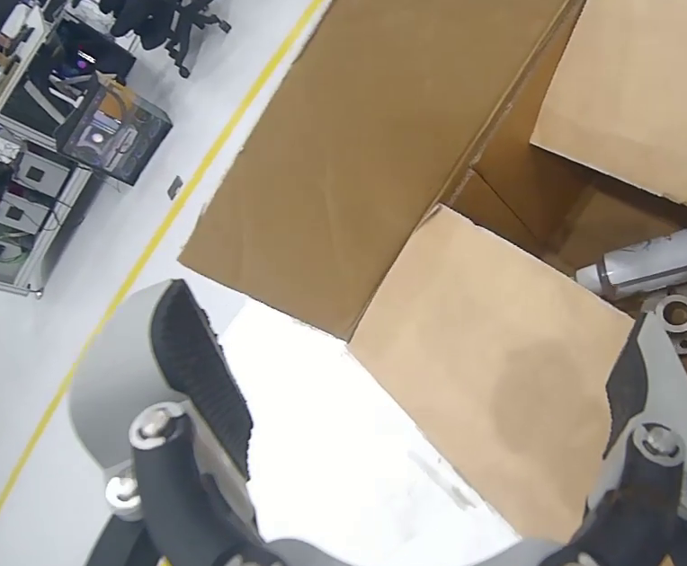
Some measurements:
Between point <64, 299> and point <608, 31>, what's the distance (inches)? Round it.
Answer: Roughly 137 in in a straight line.
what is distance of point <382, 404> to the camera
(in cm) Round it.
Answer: Roughly 46 cm from the viewpoint.
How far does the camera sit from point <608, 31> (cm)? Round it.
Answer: Approximately 24 cm.
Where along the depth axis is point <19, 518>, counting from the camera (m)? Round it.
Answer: I'd estimate 2.56 m.
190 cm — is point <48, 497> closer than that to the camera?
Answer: No
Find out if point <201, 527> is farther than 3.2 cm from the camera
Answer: Yes
